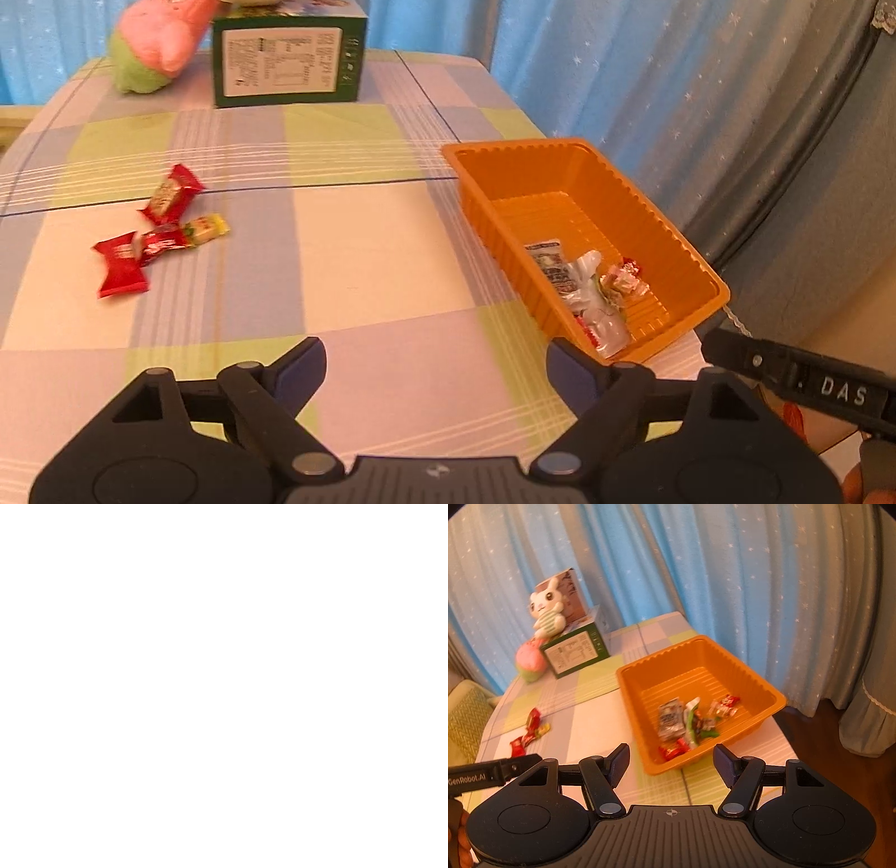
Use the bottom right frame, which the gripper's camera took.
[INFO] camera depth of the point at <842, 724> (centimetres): 95.8
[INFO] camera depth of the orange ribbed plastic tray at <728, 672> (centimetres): 38.6
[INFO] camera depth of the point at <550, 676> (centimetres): 65.7
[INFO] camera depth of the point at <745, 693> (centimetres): 35.0
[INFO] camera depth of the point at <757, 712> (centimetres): 32.7
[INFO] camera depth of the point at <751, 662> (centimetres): 102.6
